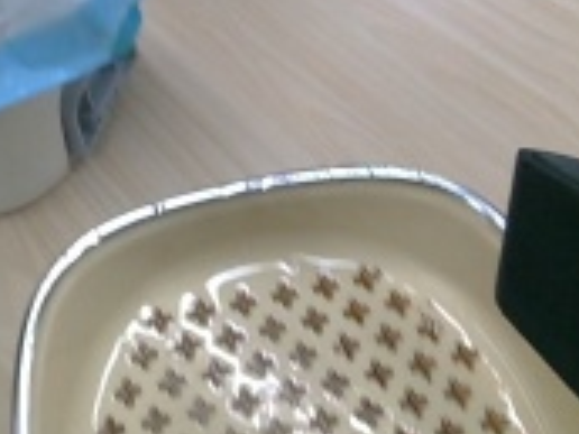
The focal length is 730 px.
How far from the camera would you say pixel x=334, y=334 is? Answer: around 8.7in
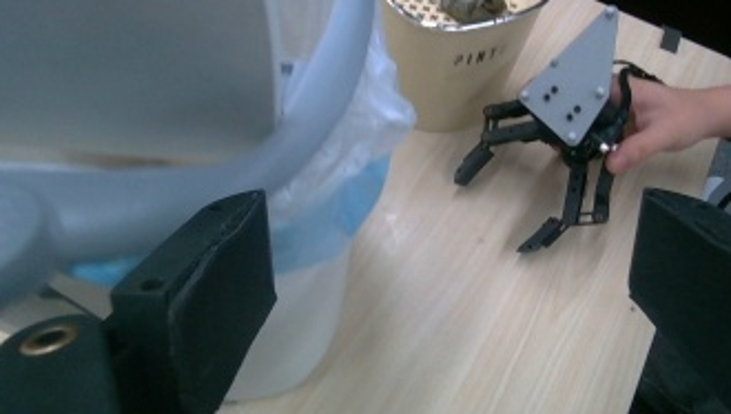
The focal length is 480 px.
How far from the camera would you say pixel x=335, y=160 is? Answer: around 5.9in
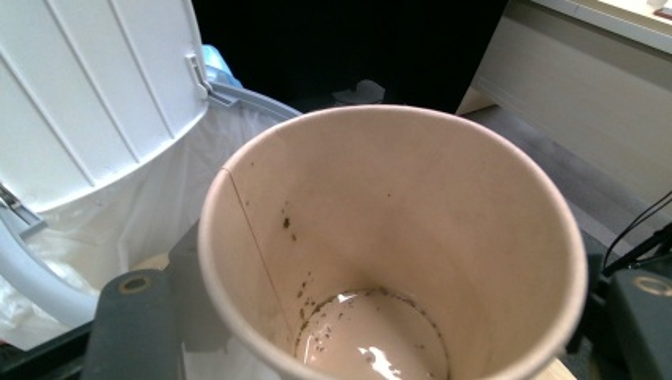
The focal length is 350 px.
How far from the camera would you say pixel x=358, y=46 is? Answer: around 60.3in
